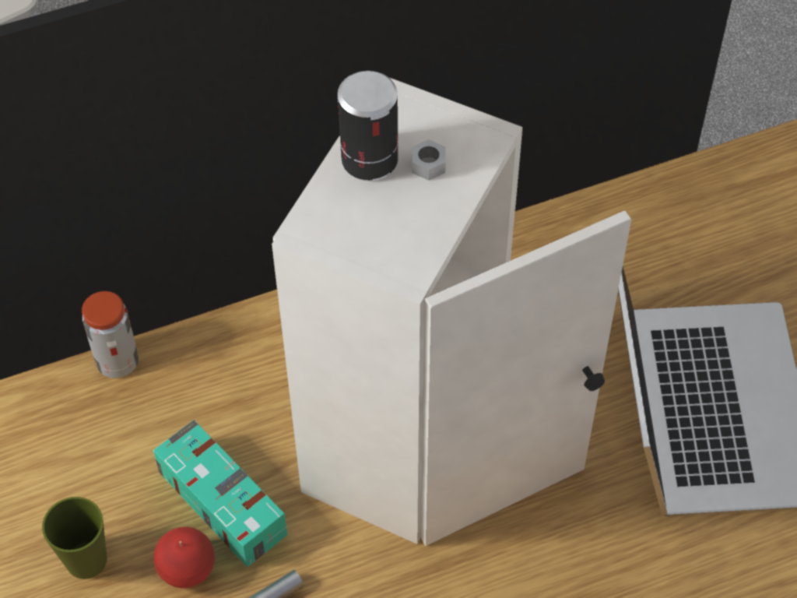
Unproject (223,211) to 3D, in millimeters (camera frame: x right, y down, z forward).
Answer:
(-294, -147, 2786)

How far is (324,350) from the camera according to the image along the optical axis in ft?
6.55

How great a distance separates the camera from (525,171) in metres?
3.04

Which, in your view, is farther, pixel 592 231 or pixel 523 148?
pixel 523 148

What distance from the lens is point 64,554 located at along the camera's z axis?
7.210 ft

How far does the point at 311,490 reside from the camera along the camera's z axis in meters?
2.34

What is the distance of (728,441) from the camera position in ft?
7.84

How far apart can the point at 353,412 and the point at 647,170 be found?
827 millimetres

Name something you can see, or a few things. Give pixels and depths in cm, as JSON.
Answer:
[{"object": "box", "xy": [221, 493], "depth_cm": 228.6}, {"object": "cup", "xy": [75, 532], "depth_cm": 229.3}]

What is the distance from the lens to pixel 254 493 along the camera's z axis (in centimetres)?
228.6

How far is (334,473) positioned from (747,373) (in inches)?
25.50

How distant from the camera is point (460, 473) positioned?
85.83 inches

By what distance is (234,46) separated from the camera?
247.6 centimetres

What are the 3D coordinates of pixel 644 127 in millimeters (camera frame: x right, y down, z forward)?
(454, -318, 3067)

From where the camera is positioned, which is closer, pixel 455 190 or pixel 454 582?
pixel 455 190

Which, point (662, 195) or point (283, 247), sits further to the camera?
point (662, 195)

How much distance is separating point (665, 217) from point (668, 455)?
433 mm

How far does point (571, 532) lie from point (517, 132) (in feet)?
2.15
